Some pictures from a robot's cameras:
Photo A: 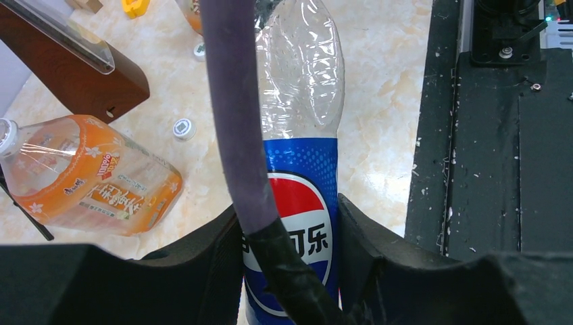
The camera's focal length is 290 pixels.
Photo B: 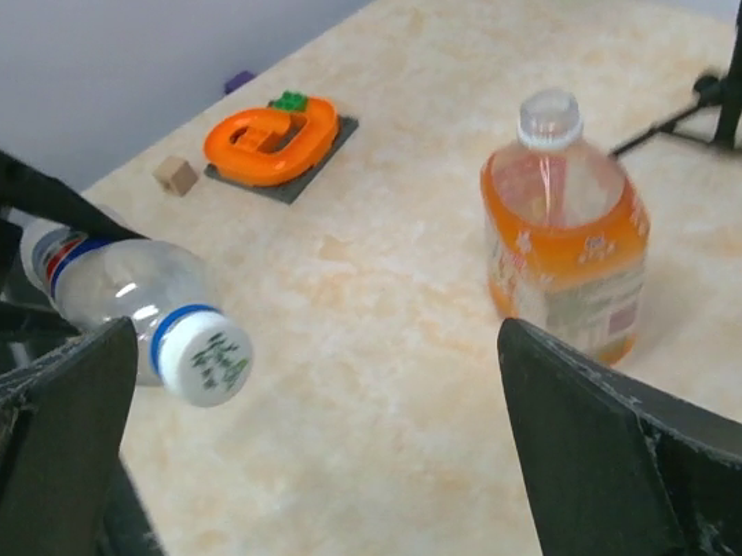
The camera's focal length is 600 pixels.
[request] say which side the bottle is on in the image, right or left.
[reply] right
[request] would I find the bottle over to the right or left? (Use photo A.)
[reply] left
